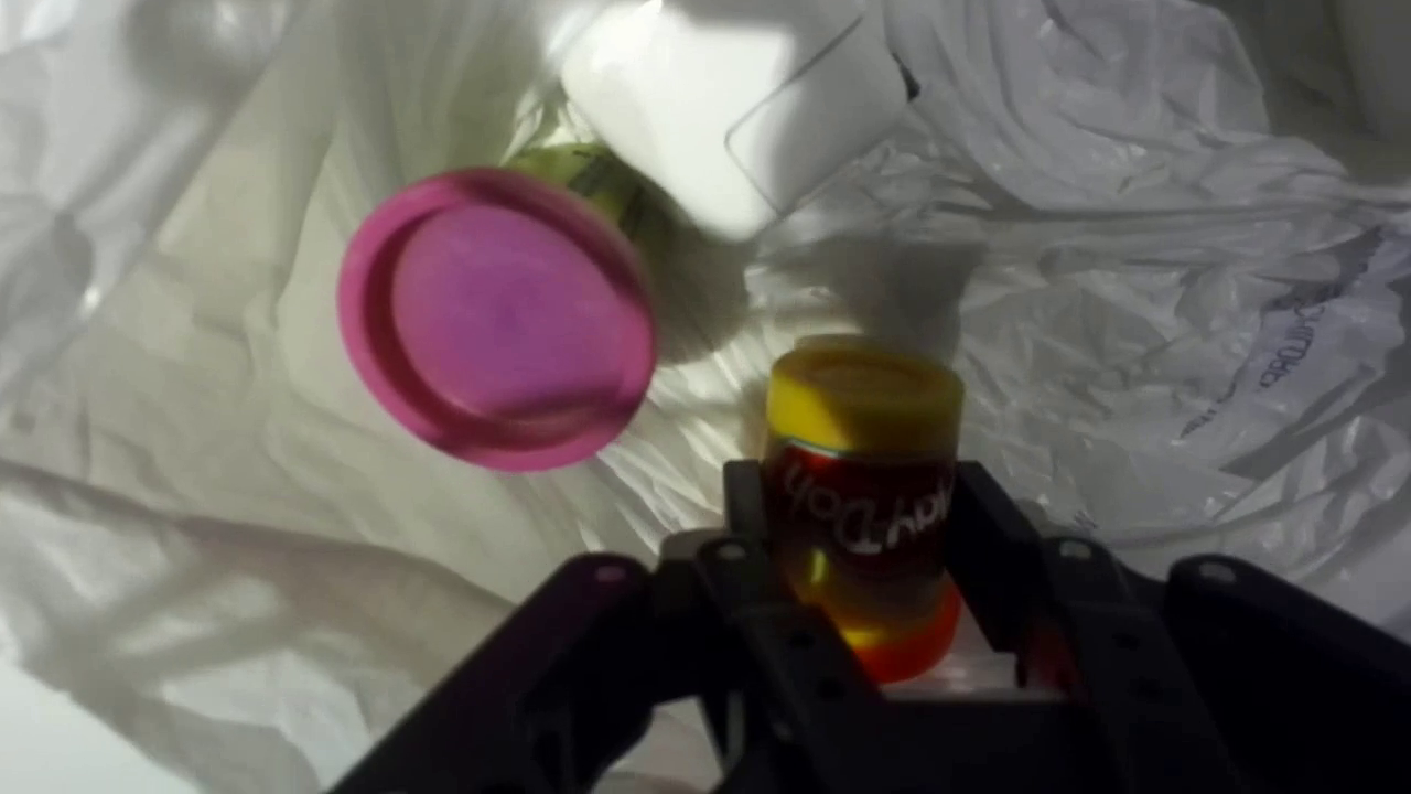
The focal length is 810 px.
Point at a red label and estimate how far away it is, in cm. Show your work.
Location: (864, 505)
Edges: (770, 501), (944, 522)
Apparent size = √((944 - 770)² + (522 - 501)²) = 175 px
True size ≈ 3.2 cm
Depth = focal length · true size / apparent size = 810 · 3.2 / 175 = 14.8 cm
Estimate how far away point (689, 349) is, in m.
0.18
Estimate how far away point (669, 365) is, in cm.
17.9
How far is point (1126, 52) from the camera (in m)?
0.14
